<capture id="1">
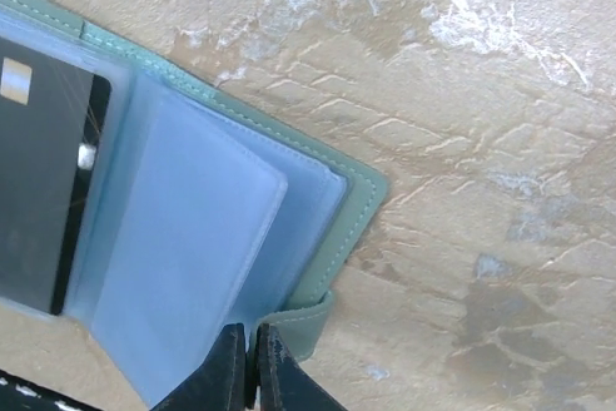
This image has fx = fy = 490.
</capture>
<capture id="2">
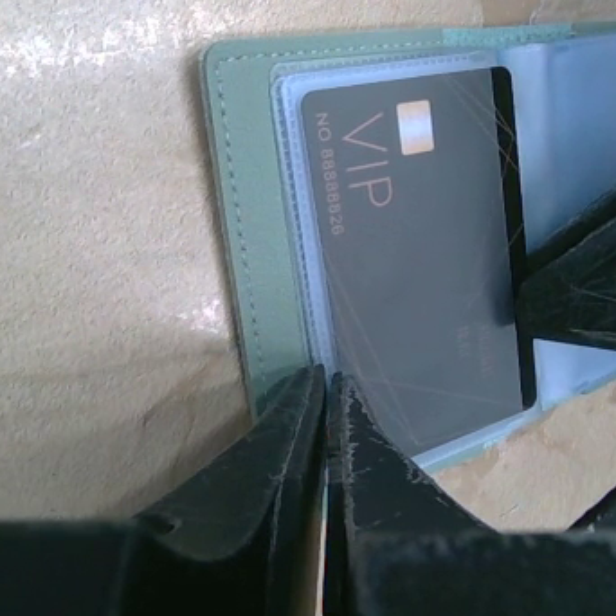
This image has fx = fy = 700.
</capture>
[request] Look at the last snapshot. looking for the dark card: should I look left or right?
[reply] Right
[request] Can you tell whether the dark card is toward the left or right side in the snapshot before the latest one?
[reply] Left
